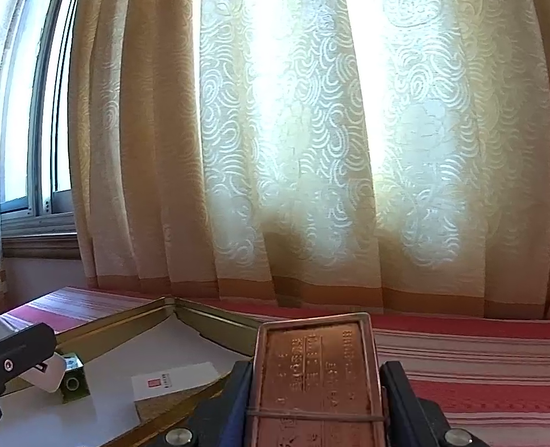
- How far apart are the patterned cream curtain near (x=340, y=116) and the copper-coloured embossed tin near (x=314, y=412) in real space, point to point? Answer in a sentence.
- The distance is about 403 mm.
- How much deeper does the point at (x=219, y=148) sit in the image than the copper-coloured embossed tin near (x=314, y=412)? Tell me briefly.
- 399 mm.
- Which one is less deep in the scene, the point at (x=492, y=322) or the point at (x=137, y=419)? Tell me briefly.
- The point at (x=137, y=419), I think.
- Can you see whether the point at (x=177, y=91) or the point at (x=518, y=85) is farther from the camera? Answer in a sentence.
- The point at (x=177, y=91) sits farther back.
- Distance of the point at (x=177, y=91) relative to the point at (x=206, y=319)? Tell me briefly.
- Close to 343 mm.
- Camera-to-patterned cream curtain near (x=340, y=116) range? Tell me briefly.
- About 435 mm.
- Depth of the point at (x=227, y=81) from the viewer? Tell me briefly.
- About 477 mm.
